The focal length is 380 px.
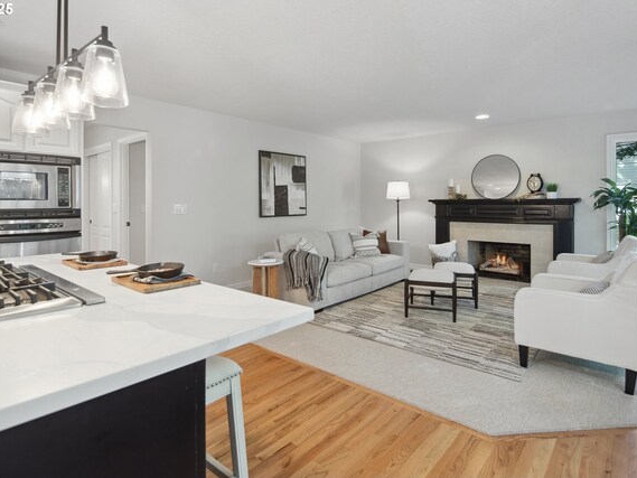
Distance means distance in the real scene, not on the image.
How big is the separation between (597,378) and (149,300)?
2826mm

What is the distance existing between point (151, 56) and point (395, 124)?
3.57 metres

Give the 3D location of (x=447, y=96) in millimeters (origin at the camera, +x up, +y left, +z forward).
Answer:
(1563, -1415, 4162)

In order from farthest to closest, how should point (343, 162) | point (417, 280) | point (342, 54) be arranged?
1. point (343, 162)
2. point (417, 280)
3. point (342, 54)

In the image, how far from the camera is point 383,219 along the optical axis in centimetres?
710

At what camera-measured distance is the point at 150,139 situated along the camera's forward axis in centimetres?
423

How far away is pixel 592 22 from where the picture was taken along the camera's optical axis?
249 cm

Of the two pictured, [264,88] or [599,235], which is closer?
[264,88]

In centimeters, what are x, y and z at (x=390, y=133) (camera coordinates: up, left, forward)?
(175, -119, 630)

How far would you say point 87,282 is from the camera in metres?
1.55

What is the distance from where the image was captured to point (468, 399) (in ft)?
7.52

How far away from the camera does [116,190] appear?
5.35 m

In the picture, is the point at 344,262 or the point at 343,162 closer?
the point at 344,262

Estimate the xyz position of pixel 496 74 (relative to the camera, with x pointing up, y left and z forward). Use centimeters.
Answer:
(150, -162, 344)

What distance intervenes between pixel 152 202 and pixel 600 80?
15.5ft

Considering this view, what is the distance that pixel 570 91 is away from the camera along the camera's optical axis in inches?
156

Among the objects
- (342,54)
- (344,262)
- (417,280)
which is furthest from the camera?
(344,262)

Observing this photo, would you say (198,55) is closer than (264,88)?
Yes

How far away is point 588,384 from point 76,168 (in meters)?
4.16

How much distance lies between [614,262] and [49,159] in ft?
15.9

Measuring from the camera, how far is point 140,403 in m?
0.88

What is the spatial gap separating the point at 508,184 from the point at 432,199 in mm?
1181

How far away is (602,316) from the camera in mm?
2346
